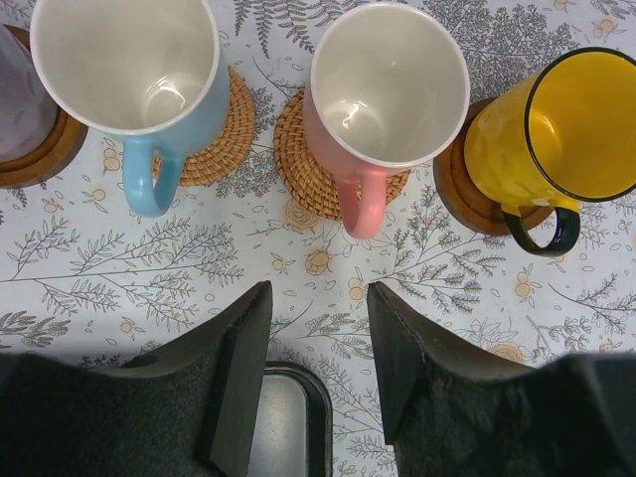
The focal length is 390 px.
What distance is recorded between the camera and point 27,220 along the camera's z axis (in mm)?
269

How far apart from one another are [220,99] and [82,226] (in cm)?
14.6

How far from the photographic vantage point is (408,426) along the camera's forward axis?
0.271ft

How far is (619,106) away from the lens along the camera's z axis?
0.793 ft

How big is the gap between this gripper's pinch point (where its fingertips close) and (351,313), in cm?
15.4

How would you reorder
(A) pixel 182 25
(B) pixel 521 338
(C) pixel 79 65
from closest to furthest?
(C) pixel 79 65
(A) pixel 182 25
(B) pixel 521 338

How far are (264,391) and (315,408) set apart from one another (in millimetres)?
40

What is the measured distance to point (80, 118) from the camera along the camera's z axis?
0.170 m

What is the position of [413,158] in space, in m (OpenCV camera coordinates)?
(0.050, -0.046, 0.210)

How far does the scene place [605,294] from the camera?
12.81 inches

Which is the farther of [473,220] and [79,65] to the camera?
[473,220]

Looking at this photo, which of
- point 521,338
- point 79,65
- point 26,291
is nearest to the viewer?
point 79,65

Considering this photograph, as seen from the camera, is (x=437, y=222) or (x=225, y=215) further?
(x=437, y=222)

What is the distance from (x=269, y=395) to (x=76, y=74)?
0.771ft

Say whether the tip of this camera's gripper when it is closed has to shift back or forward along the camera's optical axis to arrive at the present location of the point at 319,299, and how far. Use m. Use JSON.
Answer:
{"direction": "forward", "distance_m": 0.145}

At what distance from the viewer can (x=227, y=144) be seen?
0.281 metres

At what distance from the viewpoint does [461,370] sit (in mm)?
66

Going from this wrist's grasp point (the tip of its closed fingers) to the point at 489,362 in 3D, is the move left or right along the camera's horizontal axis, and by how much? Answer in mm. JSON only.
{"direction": "right", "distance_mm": 33}

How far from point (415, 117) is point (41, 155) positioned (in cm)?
24.9

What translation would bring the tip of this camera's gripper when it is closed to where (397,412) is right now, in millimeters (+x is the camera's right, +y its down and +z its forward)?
(19, 22, -56)

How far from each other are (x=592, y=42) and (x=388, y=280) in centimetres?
26.9

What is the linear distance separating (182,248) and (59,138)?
0.110 metres

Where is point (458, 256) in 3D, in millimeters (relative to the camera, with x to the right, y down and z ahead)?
(109, 11, 309)

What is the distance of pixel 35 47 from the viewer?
0.168 m

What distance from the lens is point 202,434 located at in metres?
0.066

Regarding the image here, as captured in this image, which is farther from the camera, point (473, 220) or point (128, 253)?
point (473, 220)

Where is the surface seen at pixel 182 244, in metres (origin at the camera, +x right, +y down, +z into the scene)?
(-0.101, 0.001, 0.282)
